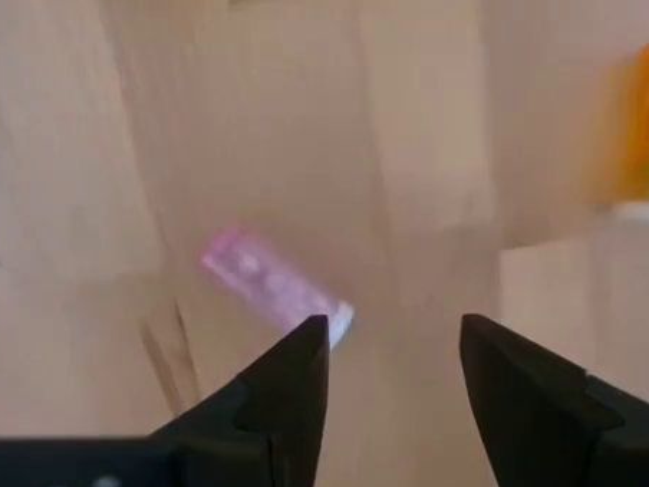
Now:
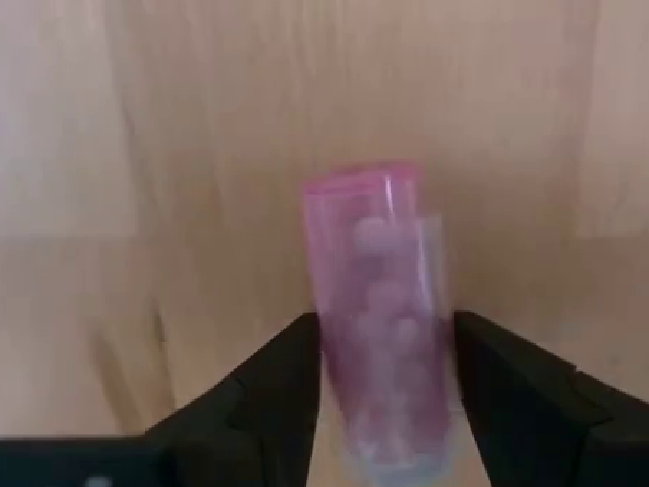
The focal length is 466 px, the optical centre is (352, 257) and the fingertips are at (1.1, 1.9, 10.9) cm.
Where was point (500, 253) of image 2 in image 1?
[351, 250]
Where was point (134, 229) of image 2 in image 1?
[159, 263]
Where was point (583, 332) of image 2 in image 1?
[406, 287]
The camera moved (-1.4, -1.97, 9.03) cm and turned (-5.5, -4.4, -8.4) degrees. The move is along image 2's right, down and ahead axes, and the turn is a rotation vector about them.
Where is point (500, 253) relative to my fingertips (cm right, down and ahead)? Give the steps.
Match in image 1: (351, 250)
Lens distortion: small
With the camera's turn undone = (351, 250) rotated by (5.5, 4.4, 8.4) degrees = (391, 208)
Disparity in x = 391 - 500 = -109 px
Pixels from centre = 391 - 352 = 39 px
Depth = (focal length * move right - pixels from centre * move ahead) / disparity = (466 * (-1.4) - 39 * 9.03) / (-109) = (-652.4 - 352.17) / (-109) = -1004.57 / (-109) = 9.2 cm
Right of the camera = (x - centre x) * depth / focal length = (500 - 352) * 9.2 / 466 = 2.9 cm
Down from the camera = (y - centre y) * depth / focal length = (253 - 257) * 9.2 / 466 = -0.1 cm
Offset = (right, down, depth) - fingertips = (2.9, -0.1, 9.2) - (1.1, 1.9, 10.9) = (1.8, -2.0, -1.7) cm
Would the fingertips close on that exact spot? no
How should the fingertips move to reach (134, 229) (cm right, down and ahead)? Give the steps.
Match in image 1: (159, 263)
Lens distortion: small
With the camera's turn undone = (159, 263) rotated by (5.5, 4.4, 8.4) degrees = (203, 194)
Disparity in x = 203 - 134 = 69 px
Pixels from centre = 203 - 352 = -149 px
Depth = (focal length * move right - pixels from centre * move ahead) / disparity = (466 * (-1.4) - (-149) * 9.03) / 69 = (-652.4 - (-1345.47)) / 69 = 693.07 / 69 = 10.0 cm
Right of the camera = (x - centre x) * depth / focal length = (134 - 352) * 10.0 / 466 = -4.7 cm
Down from the camera = (y - centre y) * depth / focal length = (229 - 257) * 10.0 / 466 = -0.6 cm
Offset = (right, down, depth) - fingertips = (-4.7, -0.6, 10.0) - (1.1, 1.9, 10.9) = (-5.8, -2.5, -0.9) cm
Would the fingertips close on that exact spot? no
